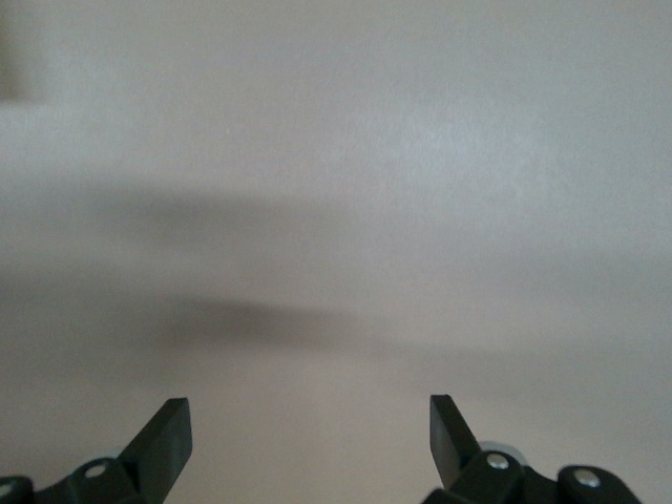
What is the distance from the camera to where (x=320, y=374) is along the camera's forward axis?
29.1cm

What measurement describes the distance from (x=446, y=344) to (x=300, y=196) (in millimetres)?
146

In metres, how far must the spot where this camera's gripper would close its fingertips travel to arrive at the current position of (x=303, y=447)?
0.162

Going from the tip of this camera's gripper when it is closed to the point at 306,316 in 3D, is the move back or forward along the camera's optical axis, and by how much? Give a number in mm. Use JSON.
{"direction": "forward", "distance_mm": 119}

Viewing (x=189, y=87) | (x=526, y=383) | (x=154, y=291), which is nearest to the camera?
(x=189, y=87)

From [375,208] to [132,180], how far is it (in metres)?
0.159

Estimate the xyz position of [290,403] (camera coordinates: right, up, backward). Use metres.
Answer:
(-0.035, -0.109, -0.294)

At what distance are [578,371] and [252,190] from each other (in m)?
0.267

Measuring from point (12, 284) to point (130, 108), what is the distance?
144 mm

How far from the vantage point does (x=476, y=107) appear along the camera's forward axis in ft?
0.856

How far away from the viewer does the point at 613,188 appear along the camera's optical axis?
10.77 inches

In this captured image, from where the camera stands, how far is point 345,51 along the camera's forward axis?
0.252m

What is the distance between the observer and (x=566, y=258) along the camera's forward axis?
0.281 metres

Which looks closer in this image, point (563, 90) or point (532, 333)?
point (563, 90)

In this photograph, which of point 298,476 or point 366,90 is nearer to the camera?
point 366,90

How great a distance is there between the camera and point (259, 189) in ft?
0.873

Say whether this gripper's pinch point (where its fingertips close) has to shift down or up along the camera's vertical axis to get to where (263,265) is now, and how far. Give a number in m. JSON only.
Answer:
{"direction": "up", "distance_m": 0.052}

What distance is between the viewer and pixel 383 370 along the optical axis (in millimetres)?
292

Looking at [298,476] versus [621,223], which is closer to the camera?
[621,223]

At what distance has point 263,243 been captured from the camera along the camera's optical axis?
0.272 metres

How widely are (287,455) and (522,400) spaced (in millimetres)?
180

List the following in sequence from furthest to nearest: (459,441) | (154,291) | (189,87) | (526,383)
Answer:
(526,383) → (154,291) → (189,87) → (459,441)

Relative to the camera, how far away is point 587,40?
255 millimetres

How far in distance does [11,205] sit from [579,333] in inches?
15.69

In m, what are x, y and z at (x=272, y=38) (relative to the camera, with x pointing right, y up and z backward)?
(-0.041, 0.133, -0.250)

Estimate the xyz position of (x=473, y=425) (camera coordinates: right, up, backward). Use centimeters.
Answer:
(10.0, -12.9, -30.2)

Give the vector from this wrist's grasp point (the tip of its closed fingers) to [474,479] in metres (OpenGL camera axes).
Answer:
(0.044, 0.005, 0.066)
